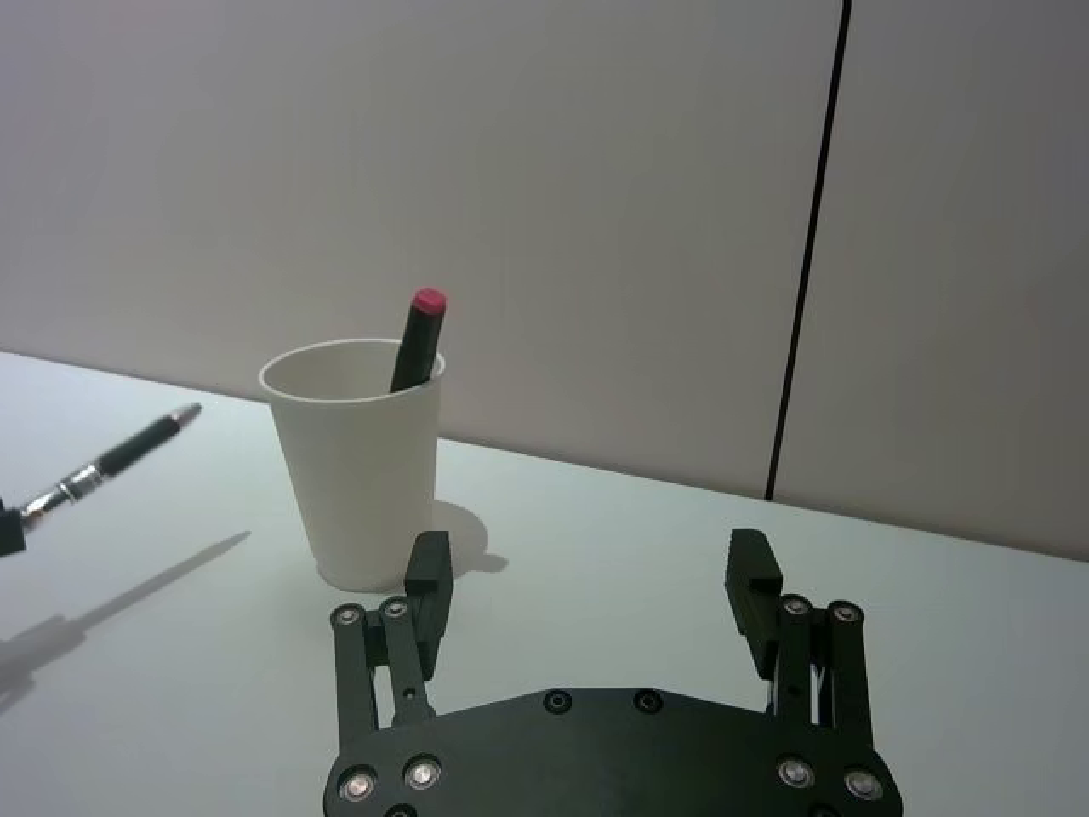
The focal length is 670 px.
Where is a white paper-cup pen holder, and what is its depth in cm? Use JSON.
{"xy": [361, 455], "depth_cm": 29.8}
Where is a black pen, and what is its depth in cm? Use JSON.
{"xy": [106, 462], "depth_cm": 31.0}
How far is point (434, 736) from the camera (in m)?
0.113
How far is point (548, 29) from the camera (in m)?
0.374
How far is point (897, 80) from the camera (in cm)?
32.5
